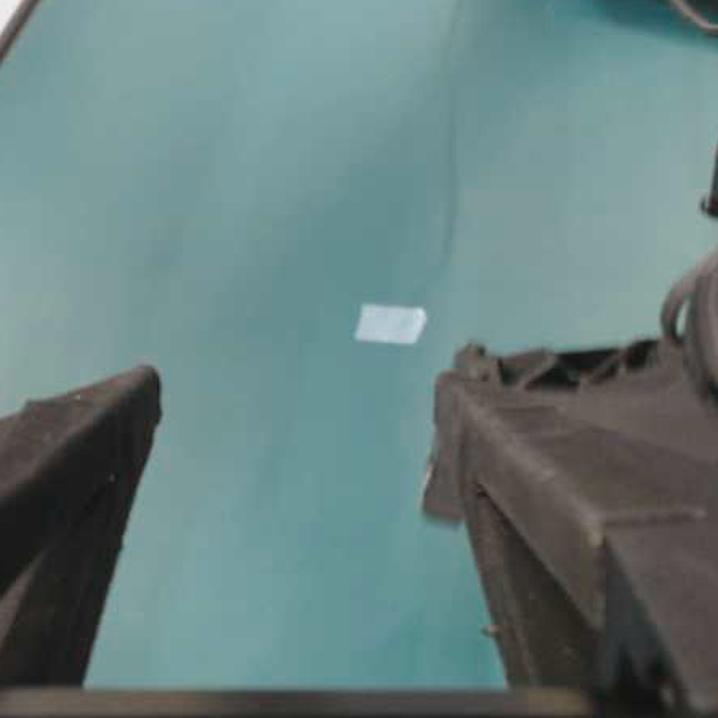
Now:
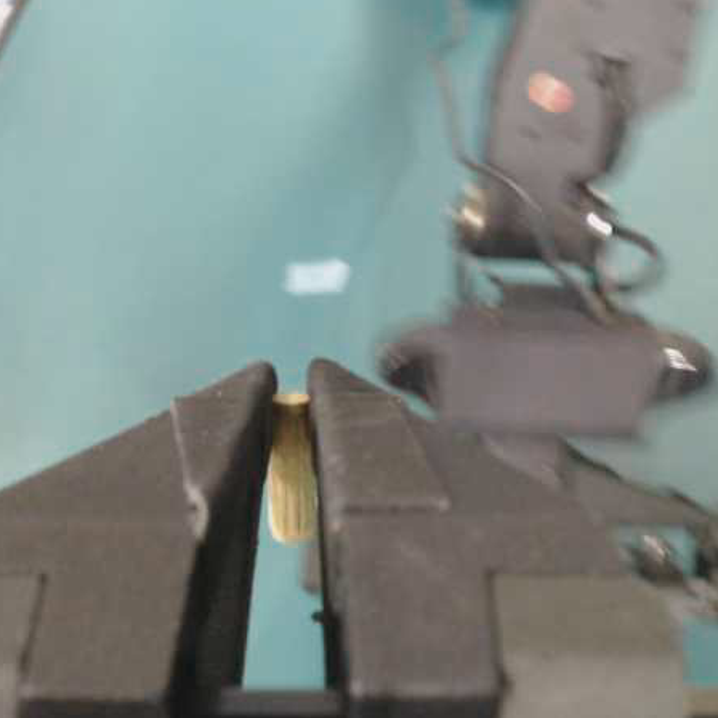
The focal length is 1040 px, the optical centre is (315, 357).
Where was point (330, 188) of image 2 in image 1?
[421, 213]
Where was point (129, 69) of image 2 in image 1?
[200, 25]
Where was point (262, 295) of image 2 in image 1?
[326, 335]
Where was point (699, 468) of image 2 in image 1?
out of view
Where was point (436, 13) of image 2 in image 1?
[566, 16]
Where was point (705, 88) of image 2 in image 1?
out of view
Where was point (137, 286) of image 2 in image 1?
[179, 298]
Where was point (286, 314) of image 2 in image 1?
[352, 365]
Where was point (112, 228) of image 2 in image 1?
[159, 220]
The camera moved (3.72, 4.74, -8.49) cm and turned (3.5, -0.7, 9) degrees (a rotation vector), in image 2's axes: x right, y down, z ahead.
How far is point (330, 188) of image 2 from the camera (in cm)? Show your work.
In image 1: (421, 213)
Lens distortion: small
Without the rotation = (421, 213) rotated by (-3.5, 0.7, -9) degrees = (414, 261)
Parallax in x = 414 - 330 = 84 px
Pixels from centre = 414 - 315 = 99 px
Depth = (focal length * move right - pixels from centre * move ahead) / parallax = (1040 * 3.72 - 99 * (-8.49)) / 84 = (3868.8 - (-840.51)) / 84 = 4709.31 / 84 = 56.1 cm
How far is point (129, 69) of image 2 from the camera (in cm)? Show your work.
In image 1: (200, 25)
Lens distortion: small
Without the rotation = (200, 25) rotated by (-3.5, 0.7, -9) degrees = (170, 114)
Parallax in y = 114 - 69 = 45 px
Pixels from centre = 114 - 357 = -243 px
Depth = (focal length * move down - pixels from centre * move ahead) / parallax = (1040 * 4.74 - (-243) * (-8.49)) / 45 = (4929.6 - 2063.07) / 45 = 2866.53 / 45 = 63.7 cm
